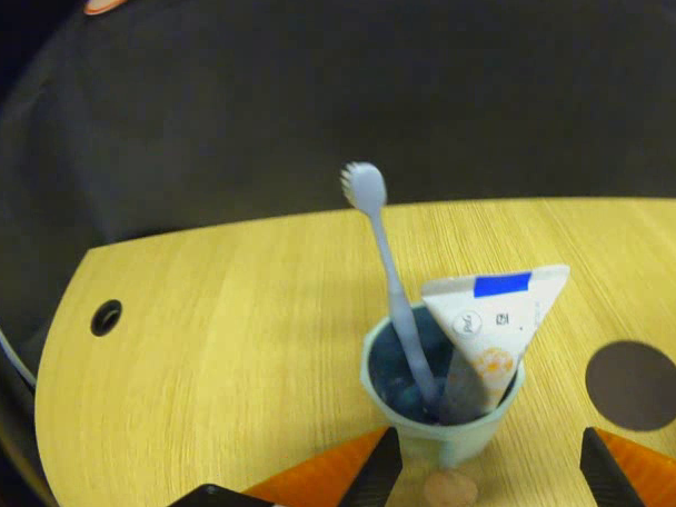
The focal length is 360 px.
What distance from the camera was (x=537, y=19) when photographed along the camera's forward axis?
0.229 metres

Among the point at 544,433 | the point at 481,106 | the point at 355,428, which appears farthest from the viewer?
the point at 481,106

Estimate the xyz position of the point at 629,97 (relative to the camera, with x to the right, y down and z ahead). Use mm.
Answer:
(299, -217, 263)

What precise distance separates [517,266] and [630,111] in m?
0.258

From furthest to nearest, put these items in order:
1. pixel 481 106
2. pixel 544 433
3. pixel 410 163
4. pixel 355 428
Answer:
pixel 410 163 > pixel 481 106 > pixel 355 428 > pixel 544 433

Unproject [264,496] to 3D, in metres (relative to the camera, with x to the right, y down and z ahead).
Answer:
(-0.034, 0.083, 0.088)

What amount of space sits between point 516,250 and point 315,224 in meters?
0.250

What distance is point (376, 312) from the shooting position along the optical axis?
12.86 inches

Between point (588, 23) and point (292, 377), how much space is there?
1.524ft

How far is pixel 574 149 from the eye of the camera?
33.7 cm

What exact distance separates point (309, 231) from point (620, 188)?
428 millimetres

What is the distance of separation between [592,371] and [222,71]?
47.2 centimetres

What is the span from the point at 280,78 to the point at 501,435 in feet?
1.326

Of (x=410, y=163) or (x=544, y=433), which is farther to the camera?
(x=410, y=163)

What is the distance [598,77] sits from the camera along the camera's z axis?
25.7 cm

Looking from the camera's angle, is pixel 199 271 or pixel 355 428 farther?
pixel 199 271

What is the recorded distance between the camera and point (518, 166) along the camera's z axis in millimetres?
370

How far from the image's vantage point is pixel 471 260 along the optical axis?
0.355 meters

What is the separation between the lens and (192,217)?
47.0 cm

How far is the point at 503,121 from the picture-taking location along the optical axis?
327 millimetres

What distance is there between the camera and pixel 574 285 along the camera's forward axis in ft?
0.973

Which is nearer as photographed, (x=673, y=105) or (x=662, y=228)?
(x=673, y=105)

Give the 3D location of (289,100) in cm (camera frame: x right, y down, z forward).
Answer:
(-6.4, -17.3, 33.8)
